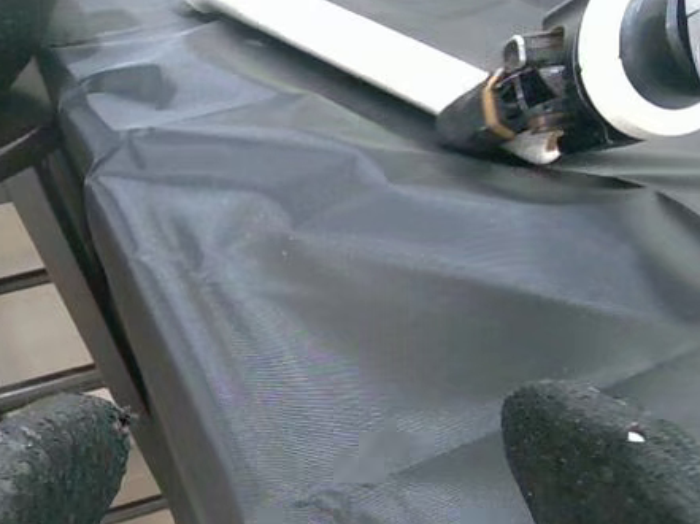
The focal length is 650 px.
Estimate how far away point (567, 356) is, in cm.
19.9
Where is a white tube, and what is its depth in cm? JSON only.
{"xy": [407, 69], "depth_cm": 34.4}
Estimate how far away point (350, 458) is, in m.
0.18
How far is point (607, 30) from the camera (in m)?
0.22
